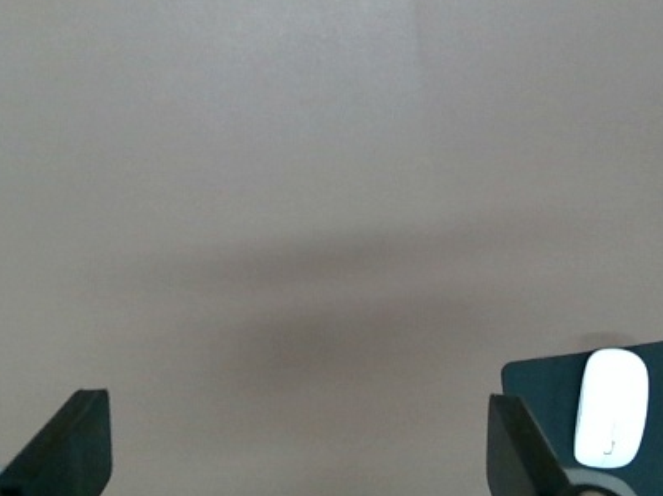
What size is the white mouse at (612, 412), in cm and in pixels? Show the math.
Physical size ≈ 11.0 cm
Edges: (605, 469), (620, 349)
Size in pixels = √((620 - 605)² + (469 - 349)²) = 121 px
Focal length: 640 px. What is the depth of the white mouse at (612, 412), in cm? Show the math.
Distance = focal length × physical size / size in pixels = 640 × 11.0 / 121 = 58.2 cm
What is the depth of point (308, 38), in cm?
54.6
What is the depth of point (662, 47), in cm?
54.4
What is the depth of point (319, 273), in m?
0.569
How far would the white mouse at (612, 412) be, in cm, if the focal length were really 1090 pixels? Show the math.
Distance = focal length × physical size / size in pixels = 1090 × 11.0 / 121 = 99.1 cm
